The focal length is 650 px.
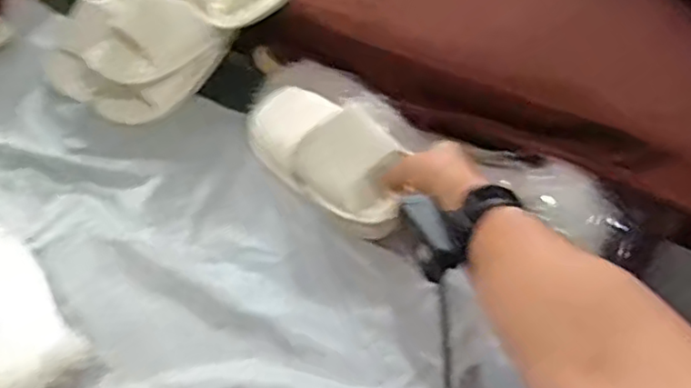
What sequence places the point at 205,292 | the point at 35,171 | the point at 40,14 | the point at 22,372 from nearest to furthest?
the point at 22,372
the point at 205,292
the point at 35,171
the point at 40,14

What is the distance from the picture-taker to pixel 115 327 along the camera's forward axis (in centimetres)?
56.9

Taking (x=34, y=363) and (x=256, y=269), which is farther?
(x=256, y=269)

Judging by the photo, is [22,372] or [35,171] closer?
[22,372]

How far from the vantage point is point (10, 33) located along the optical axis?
35.64 inches

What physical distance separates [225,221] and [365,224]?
0.471ft

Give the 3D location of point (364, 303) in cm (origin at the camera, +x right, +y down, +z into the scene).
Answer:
(1.6, 9.6, 58.7)

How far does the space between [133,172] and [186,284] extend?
18.7cm

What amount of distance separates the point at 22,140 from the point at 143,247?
0.783 ft

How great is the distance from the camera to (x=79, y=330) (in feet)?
1.851

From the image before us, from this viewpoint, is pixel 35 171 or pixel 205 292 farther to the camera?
pixel 35 171

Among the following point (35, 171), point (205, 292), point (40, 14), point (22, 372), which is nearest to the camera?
point (22, 372)

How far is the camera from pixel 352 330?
1.865 feet

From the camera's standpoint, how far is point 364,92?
76.4 cm

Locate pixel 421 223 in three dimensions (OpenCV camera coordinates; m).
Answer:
(0.057, 0.023, 0.501)

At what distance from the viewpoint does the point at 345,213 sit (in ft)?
2.134

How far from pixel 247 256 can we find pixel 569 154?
338mm

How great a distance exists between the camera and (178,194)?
693mm

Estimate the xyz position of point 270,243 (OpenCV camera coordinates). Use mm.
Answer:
(-74, 47, 639)

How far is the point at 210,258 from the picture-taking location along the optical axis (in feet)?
2.053

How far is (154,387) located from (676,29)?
2.647 feet

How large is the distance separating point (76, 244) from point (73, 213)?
5.1 cm

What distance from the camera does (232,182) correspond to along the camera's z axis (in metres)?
0.706
